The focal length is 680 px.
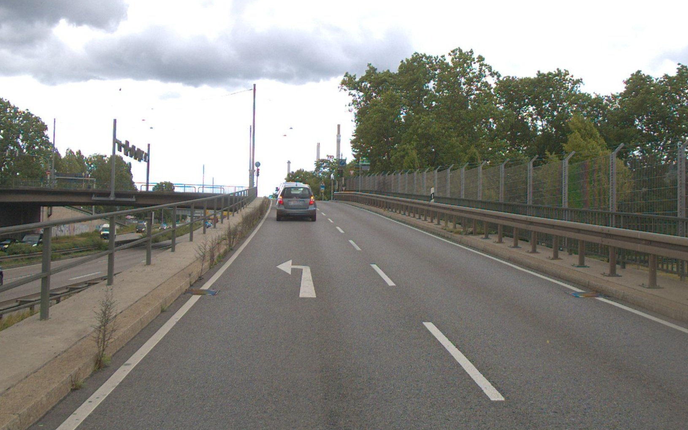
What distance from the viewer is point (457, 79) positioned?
6945cm

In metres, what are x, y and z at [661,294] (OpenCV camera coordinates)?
(4.55, 1.09, 9.89)

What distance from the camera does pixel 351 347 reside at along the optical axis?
6.94m

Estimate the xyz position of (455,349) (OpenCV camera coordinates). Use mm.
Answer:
(1124, 1300, 6964)

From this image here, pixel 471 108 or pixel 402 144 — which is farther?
pixel 471 108

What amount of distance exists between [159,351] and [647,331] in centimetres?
549

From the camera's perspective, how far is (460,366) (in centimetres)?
628

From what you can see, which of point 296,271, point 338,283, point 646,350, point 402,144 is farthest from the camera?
point 402,144

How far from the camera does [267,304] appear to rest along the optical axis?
942 cm

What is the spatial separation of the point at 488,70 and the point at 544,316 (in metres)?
57.2

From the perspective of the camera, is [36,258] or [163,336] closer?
[163,336]

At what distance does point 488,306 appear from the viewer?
9.46m

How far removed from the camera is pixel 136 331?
712cm

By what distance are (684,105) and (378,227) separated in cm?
6609

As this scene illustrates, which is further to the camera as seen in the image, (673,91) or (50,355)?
(673,91)

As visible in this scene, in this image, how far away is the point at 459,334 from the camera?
302 inches

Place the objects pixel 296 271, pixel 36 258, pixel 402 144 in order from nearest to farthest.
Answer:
1. pixel 296 271
2. pixel 36 258
3. pixel 402 144

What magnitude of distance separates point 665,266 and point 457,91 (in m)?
51.9

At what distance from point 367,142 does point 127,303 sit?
53.4 m

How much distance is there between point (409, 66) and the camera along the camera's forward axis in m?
63.8

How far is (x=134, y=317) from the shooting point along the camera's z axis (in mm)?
7670

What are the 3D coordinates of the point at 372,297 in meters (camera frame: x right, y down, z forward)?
(0.42, 1.17, 10.14)

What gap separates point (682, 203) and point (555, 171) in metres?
6.04
